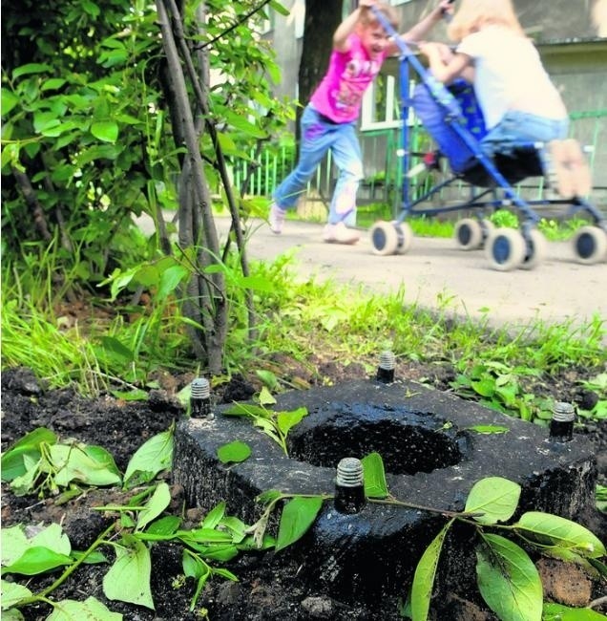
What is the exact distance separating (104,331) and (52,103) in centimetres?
72

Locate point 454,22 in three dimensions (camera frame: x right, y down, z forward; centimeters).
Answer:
(46, -87, 205)

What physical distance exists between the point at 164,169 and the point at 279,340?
615mm

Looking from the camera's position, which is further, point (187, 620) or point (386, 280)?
point (386, 280)

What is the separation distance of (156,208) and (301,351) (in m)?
0.62

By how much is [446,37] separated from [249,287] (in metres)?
1.18

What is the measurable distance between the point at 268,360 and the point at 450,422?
78 centimetres

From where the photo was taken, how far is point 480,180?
206cm

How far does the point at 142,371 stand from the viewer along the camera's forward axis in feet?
6.18

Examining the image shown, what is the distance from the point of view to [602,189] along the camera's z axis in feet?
6.32

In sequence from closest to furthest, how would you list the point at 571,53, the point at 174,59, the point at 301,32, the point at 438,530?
the point at 438,530 → the point at 174,59 → the point at 571,53 → the point at 301,32

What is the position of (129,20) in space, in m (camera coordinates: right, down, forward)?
(-0.43, -0.72, 1.68)

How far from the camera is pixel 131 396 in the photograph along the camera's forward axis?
5.73 ft

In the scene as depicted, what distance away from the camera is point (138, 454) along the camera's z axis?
1371 mm

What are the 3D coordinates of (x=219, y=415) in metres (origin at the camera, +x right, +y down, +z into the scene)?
(-0.16, 0.21, 1.33)

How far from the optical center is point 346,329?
7.53ft

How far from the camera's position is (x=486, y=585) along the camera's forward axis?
925 millimetres

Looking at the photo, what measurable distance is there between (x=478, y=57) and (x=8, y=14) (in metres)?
1.60

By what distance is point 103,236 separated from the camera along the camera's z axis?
7.76 ft

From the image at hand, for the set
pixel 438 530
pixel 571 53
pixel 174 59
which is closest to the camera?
pixel 438 530

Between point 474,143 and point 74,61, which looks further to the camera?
point 74,61

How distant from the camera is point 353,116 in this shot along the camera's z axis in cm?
233

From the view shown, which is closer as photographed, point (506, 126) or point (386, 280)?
point (506, 126)
